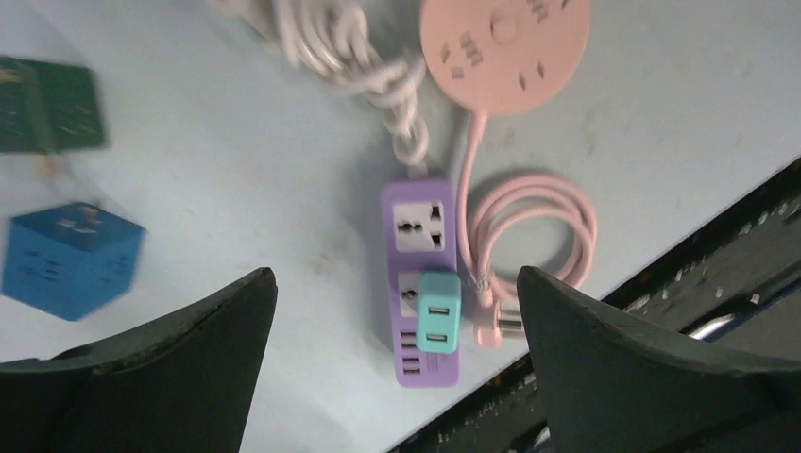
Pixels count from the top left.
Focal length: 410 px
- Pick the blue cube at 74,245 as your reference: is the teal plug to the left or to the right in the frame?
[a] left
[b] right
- [b] right
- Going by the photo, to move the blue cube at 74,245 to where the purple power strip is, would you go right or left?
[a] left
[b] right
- [b] right
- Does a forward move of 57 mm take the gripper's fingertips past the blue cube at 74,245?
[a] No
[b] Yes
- [a] No
